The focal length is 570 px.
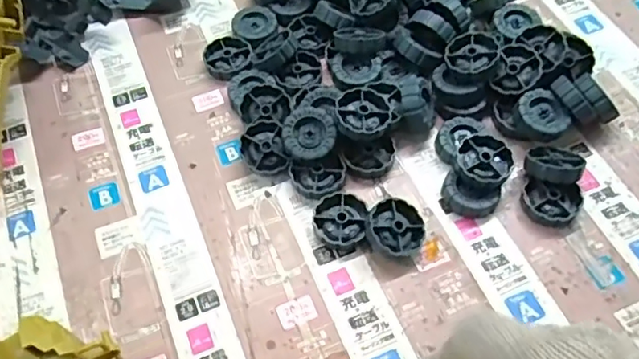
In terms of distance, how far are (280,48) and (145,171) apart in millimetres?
140

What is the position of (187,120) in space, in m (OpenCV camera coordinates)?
(-0.103, -0.046, 0.450)

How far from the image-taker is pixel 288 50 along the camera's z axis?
1.469 feet

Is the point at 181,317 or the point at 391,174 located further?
the point at 391,174

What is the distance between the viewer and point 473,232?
39.2 centimetres

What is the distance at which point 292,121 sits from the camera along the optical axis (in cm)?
40.6

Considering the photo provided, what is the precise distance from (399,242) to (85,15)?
0.33m

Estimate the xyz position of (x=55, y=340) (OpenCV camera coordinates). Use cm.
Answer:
(-14.0, 8.6, 30.5)

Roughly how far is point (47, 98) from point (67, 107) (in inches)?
0.79

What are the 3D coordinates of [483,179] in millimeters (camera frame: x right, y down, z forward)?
(111, 0, 387)

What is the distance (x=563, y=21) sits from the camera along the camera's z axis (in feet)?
1.61

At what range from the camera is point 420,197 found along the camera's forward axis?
40.8cm

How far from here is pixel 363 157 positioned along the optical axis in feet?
1.36

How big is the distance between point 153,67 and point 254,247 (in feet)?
0.63

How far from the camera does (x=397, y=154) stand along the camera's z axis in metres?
0.43

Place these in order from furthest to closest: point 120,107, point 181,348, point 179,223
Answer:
1. point 120,107
2. point 179,223
3. point 181,348

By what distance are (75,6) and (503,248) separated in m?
0.39

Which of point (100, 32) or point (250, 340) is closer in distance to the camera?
point (250, 340)

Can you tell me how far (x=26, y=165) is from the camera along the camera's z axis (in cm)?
42.9

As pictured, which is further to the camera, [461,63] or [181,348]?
[461,63]

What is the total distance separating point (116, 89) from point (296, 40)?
0.502 feet

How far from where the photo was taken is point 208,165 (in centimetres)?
42.7

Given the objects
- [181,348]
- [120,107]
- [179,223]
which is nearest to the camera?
[181,348]
